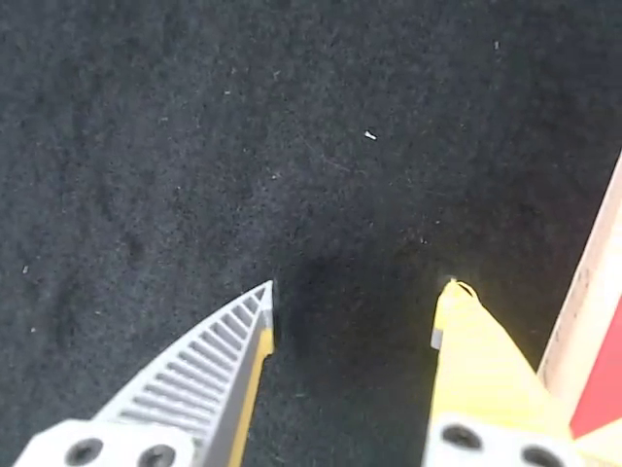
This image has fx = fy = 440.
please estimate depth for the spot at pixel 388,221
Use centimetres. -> Around 13.5 cm.
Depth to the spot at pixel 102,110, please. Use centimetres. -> Somewhere near 13.4 cm.
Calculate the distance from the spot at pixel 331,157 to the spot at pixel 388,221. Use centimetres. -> About 2.6 cm apart.
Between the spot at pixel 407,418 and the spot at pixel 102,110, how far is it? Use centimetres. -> approx 13.2 cm
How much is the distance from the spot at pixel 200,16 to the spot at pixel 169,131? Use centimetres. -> Around 3.5 cm.
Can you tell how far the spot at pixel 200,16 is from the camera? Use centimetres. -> Somewhere near 13.2 cm.
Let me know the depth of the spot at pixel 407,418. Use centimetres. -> I'd estimate 13.7 cm.
